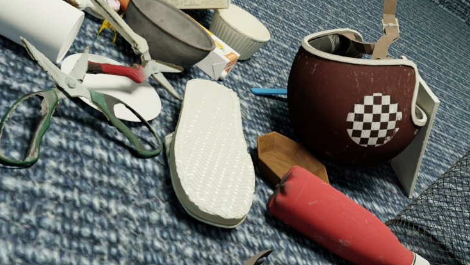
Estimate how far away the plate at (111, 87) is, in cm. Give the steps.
Edges: (64, 58), (155, 118)
Real size across the view ~ 14.2 cm
Size in the image = sqrt((155 - 64)**2 + (118 - 58)**2) = 109 px
Focal length ~ 590 px
Distance from the camera = focal length * real size / size in the image = 590 * 14.2 / 109 = 76.9 cm
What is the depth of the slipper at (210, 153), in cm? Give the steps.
Edges: (195, 79), (225, 228)
Real size across the view ~ 19.6 cm
Size in the image = sqrt((225 - 195)**2 + (228 - 79)**2) = 152 px
Distance from the camera = focal length * real size / size in the image = 590 * 19.6 / 152 = 76.1 cm
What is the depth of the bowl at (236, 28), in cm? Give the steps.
Edges: (215, 10), (256, 51)
Real size across the view ~ 10.9 cm
Size in the image = sqrt((256 - 215)**2 + (51 - 10)**2) = 58 px
Distance from the camera = focal length * real size / size in the image = 590 * 10.9 / 58 = 110.9 cm
